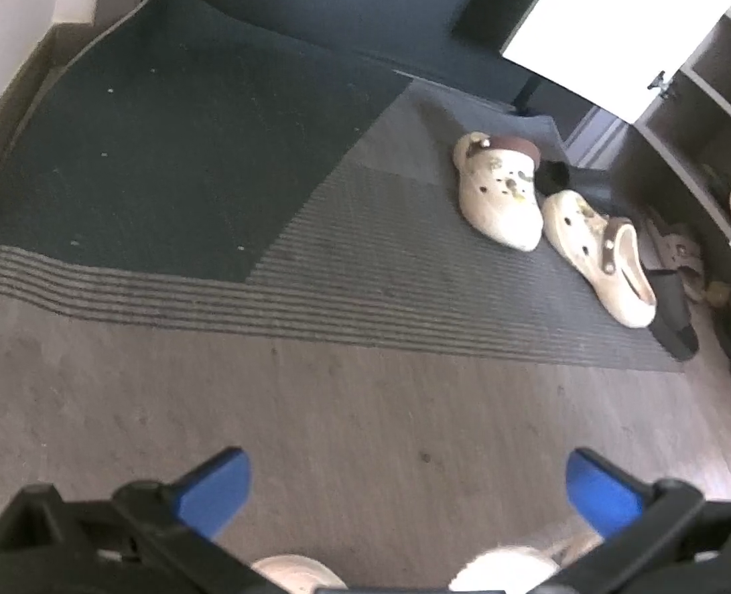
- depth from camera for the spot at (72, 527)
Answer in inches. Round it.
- Estimated at 3in.
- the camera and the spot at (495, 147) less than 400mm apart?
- no
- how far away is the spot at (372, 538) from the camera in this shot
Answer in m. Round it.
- That's 0.35m.
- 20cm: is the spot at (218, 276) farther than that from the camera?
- yes
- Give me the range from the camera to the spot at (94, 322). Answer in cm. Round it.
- Somewhere near 37cm.
